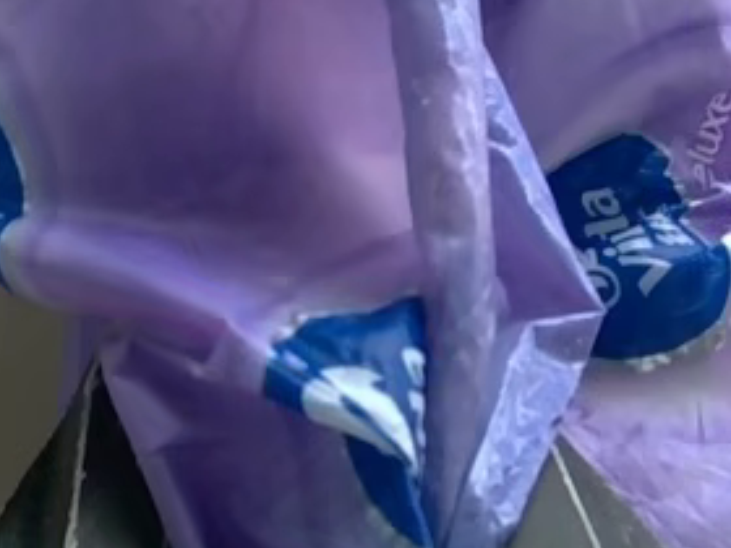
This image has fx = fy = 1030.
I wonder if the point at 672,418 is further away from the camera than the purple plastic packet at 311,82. Yes
